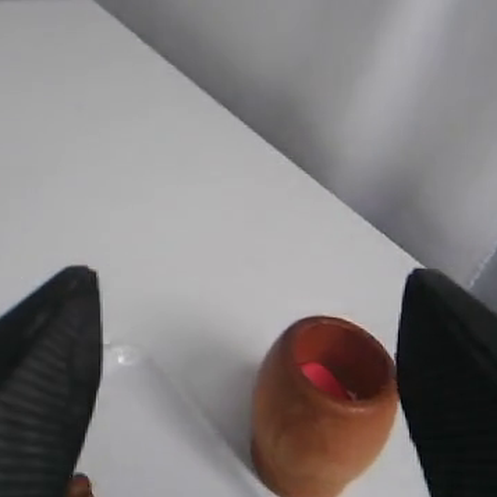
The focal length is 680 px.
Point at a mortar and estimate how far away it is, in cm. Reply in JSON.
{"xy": [326, 412], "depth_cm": 45.5}
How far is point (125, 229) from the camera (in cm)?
72.3
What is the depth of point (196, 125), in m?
0.943
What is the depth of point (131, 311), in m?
0.629
